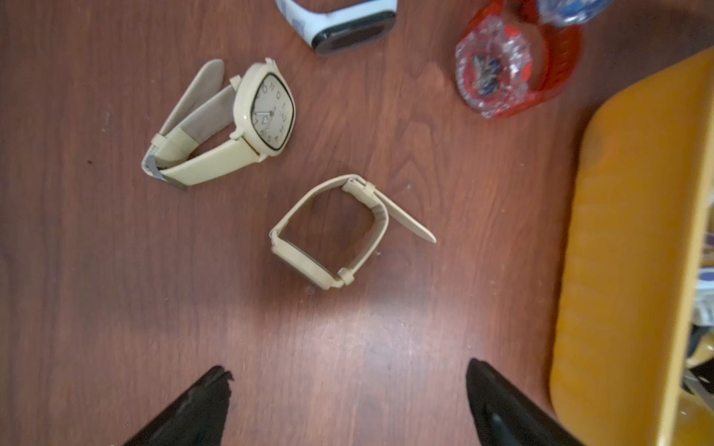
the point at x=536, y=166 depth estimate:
6.3 in.
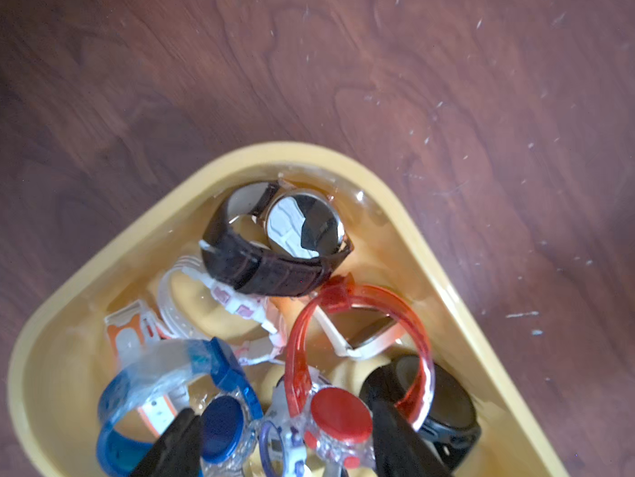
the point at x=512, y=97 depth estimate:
6.6 in.
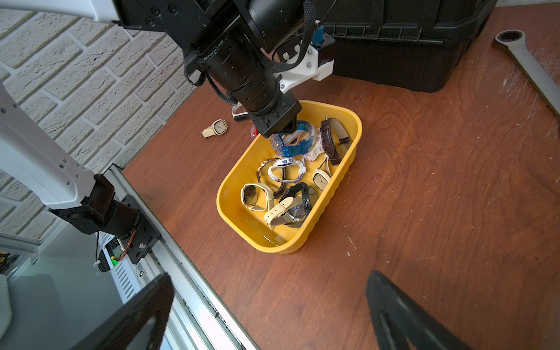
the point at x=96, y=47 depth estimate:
21.5 in.
